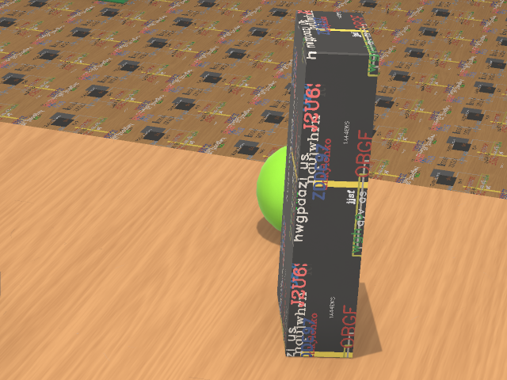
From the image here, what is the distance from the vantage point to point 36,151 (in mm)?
1111

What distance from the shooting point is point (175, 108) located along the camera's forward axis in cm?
307.8

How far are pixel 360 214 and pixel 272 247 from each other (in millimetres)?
175

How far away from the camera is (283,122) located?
9.966 ft

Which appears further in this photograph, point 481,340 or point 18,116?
point 18,116

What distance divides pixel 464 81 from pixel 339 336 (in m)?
2.573

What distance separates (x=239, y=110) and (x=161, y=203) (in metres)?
2.064

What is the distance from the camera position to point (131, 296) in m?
0.899

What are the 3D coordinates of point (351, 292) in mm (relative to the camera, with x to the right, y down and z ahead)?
(54, 57, 826)

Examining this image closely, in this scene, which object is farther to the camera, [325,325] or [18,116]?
[18,116]

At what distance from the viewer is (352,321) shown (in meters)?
0.833

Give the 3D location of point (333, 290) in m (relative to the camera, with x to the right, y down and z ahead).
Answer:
(0.044, 0.055, 0.825)

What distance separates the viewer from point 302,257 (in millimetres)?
817

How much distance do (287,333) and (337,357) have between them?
0.107 ft

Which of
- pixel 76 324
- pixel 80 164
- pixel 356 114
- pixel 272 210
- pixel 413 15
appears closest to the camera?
pixel 356 114

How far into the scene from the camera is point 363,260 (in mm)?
965

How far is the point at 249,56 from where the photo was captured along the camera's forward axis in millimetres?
3437
